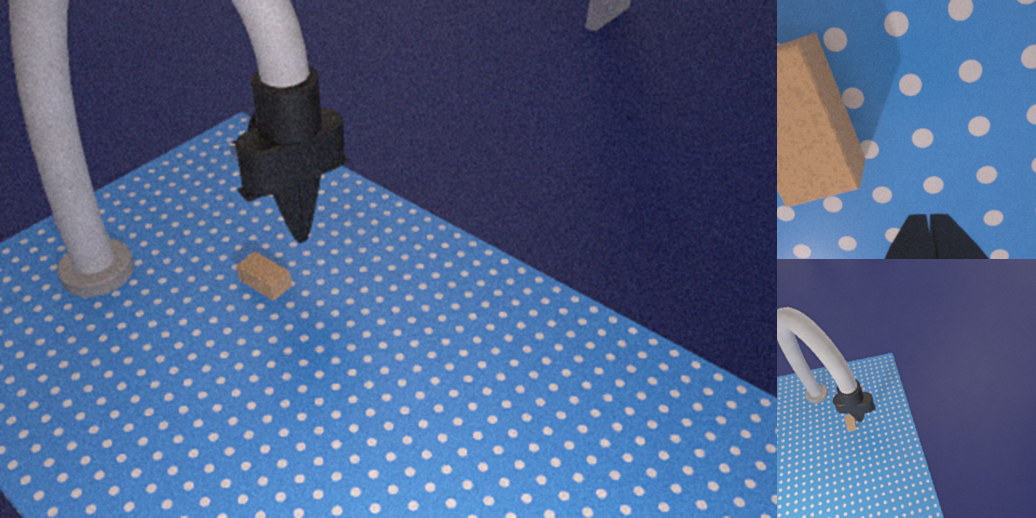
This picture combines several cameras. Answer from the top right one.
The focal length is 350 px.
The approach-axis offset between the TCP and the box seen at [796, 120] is 3.2 cm.
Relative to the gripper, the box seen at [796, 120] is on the left.
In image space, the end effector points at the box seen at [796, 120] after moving up.
